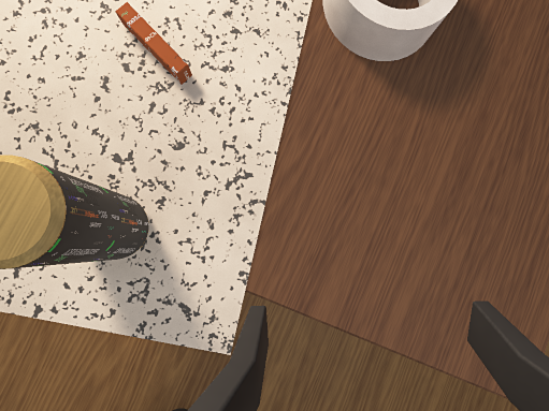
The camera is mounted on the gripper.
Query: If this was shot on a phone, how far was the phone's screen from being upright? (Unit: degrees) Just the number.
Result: 83
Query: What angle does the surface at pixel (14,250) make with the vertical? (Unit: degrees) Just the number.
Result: 89
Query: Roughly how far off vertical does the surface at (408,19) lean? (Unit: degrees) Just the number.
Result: 90
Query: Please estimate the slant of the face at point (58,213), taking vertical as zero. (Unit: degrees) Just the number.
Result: 44
